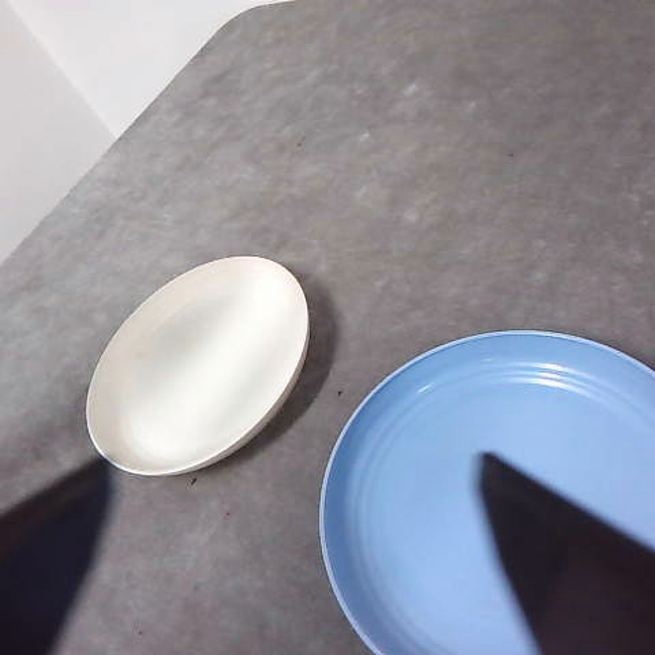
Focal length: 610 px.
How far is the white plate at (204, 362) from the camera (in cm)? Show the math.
Actual span ~ 19.3 cm
Edges: (108, 458), (291, 276)
Span in pixels = sqrt((291 - 108)**2 + (458 - 276)**2) = 258 px
Depth = focal length * actual span / span in pixels = 610 * 19.3 / 258 = 45.6 cm
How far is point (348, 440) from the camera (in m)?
0.368
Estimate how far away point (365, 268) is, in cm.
48.7
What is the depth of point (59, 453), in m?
0.519
